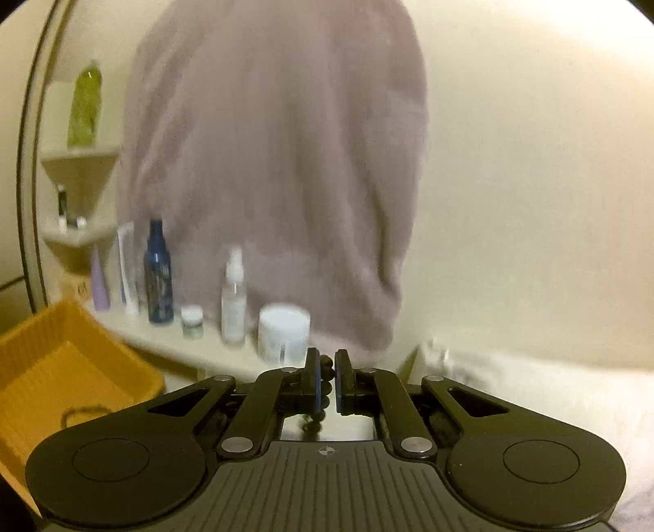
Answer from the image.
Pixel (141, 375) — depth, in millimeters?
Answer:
Pixel (141, 375) appears at a camera distance of 353 millimeters.
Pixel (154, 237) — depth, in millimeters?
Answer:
Pixel (154, 237) appears at a camera distance of 365 millimeters.
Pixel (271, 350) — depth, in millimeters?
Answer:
Pixel (271, 350) appears at a camera distance of 356 millimeters.
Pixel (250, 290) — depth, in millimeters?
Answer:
Pixel (250, 290) appears at a camera distance of 398 millimeters.
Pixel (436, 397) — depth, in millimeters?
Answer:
Pixel (436, 397) appears at a camera distance of 74 millimeters.
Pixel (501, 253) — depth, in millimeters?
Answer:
Pixel (501, 253) appears at a camera distance of 391 millimeters.
